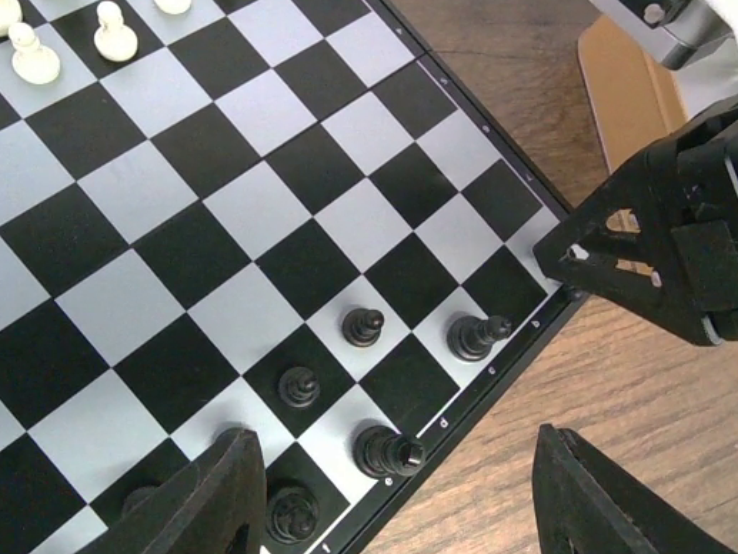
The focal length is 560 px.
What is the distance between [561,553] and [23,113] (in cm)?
23.3

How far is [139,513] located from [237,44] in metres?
0.23

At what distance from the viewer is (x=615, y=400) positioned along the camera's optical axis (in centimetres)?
27.0

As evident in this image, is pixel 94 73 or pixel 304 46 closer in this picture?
pixel 94 73

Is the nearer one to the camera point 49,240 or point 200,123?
point 49,240

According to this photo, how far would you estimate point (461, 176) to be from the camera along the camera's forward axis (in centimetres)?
26.1

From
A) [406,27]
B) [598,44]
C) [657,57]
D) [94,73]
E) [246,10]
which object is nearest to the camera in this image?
[657,57]

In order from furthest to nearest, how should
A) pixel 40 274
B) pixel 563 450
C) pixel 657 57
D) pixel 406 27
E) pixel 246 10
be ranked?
pixel 406 27 → pixel 246 10 → pixel 40 274 → pixel 657 57 → pixel 563 450

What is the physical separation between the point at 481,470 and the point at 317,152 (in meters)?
0.16

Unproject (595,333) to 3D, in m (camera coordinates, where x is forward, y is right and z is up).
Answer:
(0.277, 0.115, -0.028)

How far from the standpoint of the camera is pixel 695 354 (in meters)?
0.29

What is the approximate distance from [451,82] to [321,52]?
0.07 m

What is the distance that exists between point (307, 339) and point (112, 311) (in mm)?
72

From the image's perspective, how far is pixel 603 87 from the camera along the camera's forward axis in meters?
0.30

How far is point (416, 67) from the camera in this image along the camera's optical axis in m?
0.27

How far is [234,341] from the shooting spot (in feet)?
0.70

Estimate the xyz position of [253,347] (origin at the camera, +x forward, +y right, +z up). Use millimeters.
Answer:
(216, -44, -27)

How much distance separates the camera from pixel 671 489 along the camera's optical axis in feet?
0.87

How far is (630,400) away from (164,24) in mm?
278

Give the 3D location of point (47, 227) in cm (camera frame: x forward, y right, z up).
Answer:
(20.8, -11.7, 1.8)

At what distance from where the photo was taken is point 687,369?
286mm

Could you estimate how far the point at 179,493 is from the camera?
0.07m

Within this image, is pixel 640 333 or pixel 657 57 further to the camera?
pixel 640 333
